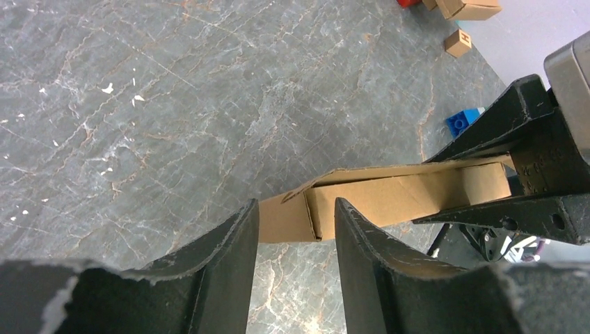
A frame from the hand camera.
Operator: side-to-side offset of the box at (398, 194) from fingertips
I need it in m.
Robot: For the box at (398, 194): 0.066 meters to the right.
Operator: how far do the fingers have to go forward to get to the box at (398, 194)
I need it in m.
Robot: Still 0.029 meters.
